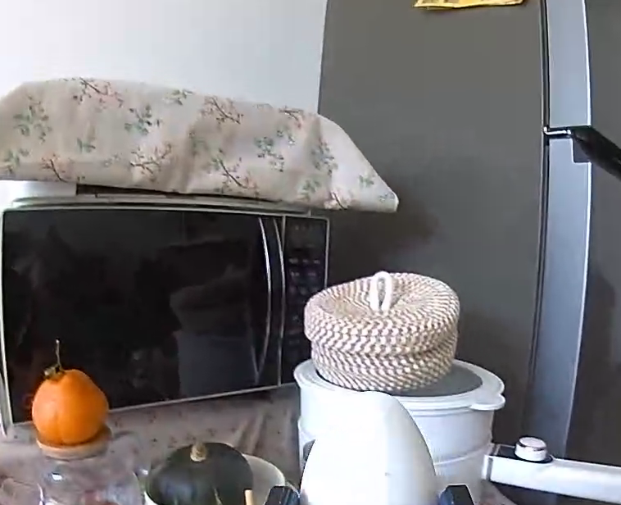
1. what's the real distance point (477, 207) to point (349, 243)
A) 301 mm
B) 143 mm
A
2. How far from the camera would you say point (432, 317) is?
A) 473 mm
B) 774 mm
A
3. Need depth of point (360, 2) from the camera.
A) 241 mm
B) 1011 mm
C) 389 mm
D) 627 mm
B
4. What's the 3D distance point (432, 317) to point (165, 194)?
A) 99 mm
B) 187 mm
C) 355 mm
C
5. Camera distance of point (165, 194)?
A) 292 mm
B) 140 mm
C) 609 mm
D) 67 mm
C
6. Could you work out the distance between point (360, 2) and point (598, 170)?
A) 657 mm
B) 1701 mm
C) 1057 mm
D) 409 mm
A
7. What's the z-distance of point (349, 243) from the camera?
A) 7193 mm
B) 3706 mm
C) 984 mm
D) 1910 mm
C
